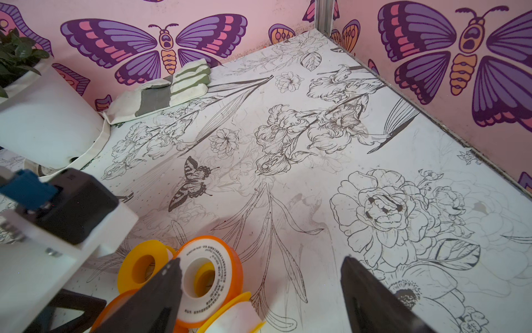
Query: Which side should the gripper move toward to increase its distance from the plant pot @ (50,124)?
Result: Right
Query: Looking from the spool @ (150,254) in the image, is the plant pot @ (50,124) up or down?
Result: Up
Query: Hey, can you tell me whether the spool is to the left of the gripper?
Result: Yes
Query: Would the gripper fingertips overshoot the plant pot @ (50,124) given a forward move of 400 millimeters?
Result: Yes
